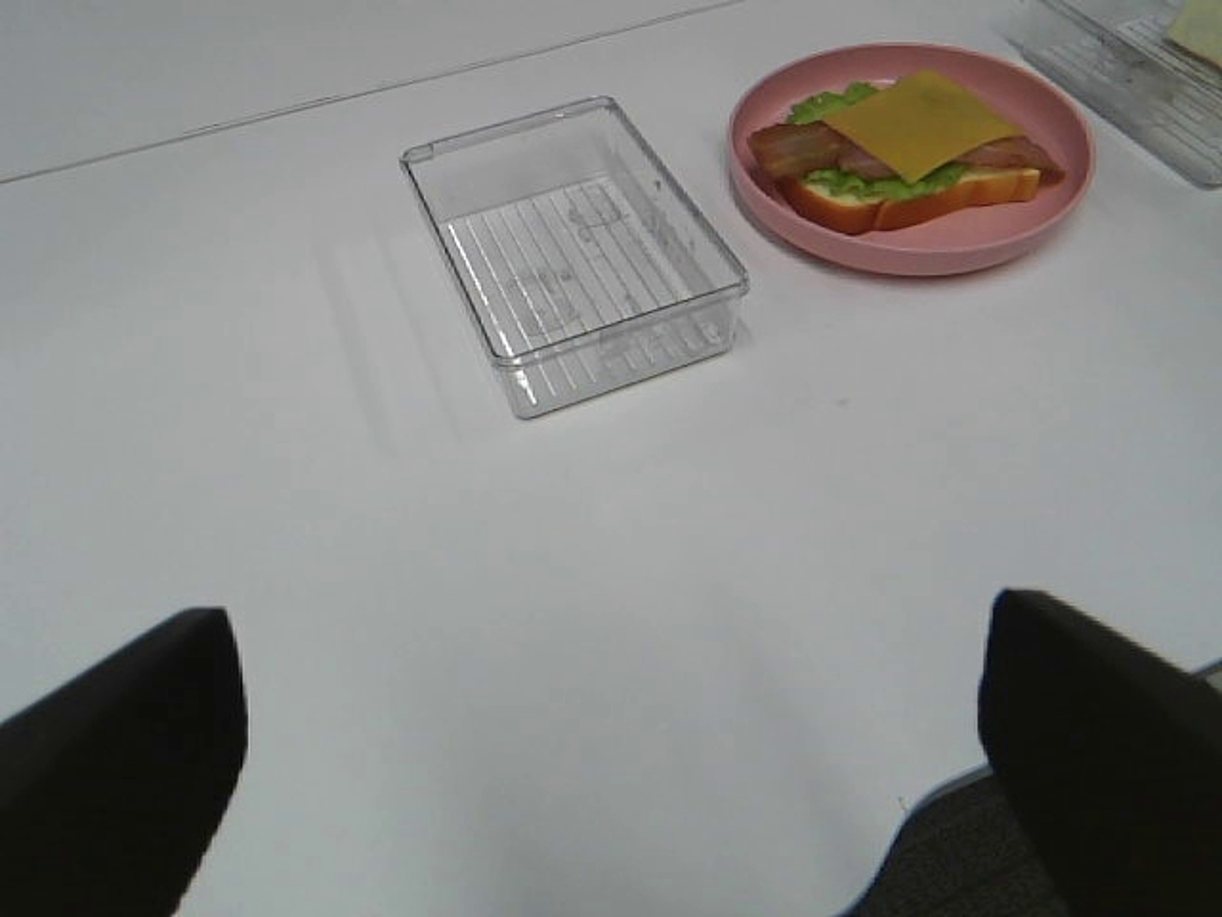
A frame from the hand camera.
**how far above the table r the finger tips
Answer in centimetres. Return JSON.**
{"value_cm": 24.4}

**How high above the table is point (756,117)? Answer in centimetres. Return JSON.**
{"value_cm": 1.9}

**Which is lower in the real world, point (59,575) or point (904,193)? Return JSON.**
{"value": "point (59,575)"}

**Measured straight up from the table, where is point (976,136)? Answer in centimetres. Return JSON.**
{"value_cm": 3.6}

